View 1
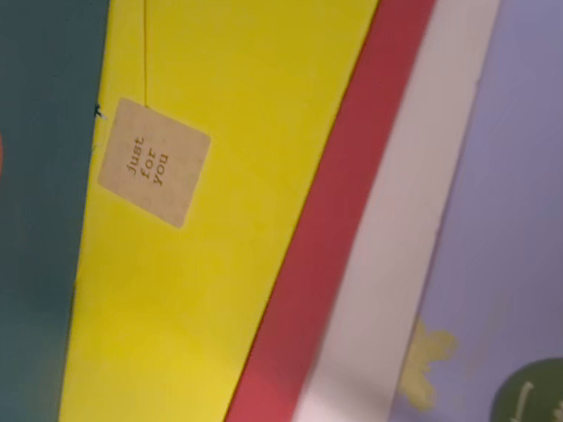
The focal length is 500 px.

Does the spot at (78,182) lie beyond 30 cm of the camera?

no

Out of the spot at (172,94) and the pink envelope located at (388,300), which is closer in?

the pink envelope located at (388,300)

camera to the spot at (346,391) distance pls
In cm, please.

~13.6 cm

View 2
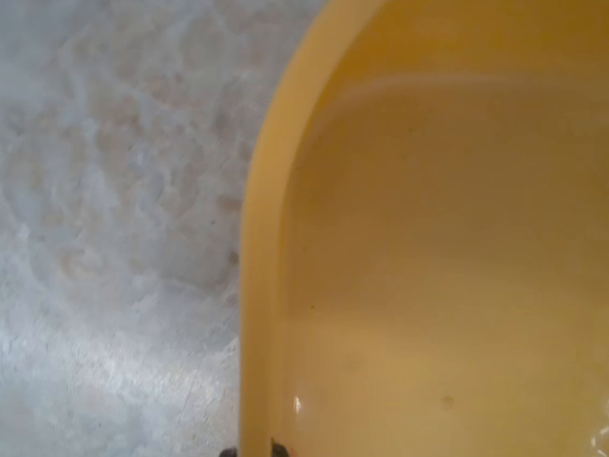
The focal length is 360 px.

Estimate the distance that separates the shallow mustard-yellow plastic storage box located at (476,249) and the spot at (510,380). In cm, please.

~4.8 cm

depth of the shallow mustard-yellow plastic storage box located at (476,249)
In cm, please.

~12.8 cm

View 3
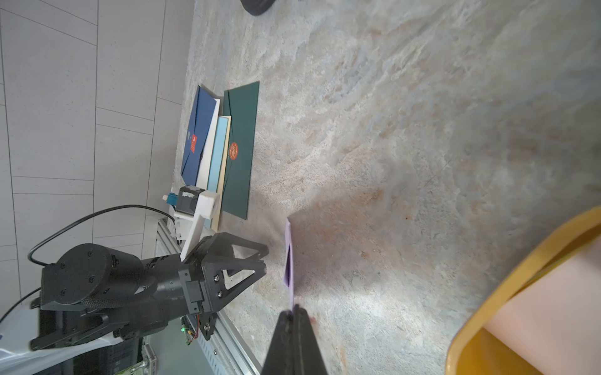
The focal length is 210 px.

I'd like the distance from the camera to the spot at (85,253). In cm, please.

~24.1 cm

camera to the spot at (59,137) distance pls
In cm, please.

~49.6 cm

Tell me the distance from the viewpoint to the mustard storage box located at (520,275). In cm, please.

~11.0 cm

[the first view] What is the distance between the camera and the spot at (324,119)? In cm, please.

~14.3 cm

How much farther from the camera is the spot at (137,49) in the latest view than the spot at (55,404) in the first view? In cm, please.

35.5 cm

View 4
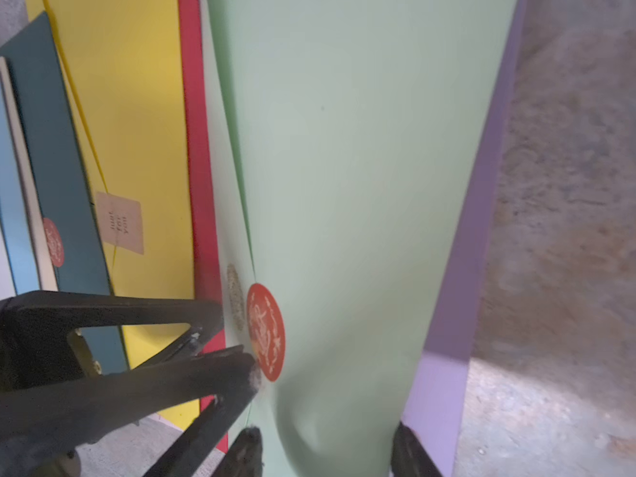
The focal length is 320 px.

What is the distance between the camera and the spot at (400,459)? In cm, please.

~7.7 cm

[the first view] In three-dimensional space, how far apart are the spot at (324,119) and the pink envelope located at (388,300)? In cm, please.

~4.9 cm

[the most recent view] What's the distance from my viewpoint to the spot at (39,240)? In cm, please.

~22.7 cm

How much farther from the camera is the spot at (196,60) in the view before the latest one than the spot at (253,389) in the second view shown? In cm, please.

44.8 cm

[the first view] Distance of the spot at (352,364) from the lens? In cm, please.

~13.6 cm

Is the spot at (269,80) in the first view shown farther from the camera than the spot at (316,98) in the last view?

yes

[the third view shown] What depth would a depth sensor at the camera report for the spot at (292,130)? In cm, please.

~30.5 cm

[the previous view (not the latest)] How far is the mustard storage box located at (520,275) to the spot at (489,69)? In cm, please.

~14.8 cm

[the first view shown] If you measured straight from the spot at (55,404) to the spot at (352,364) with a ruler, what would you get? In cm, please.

~11.7 cm

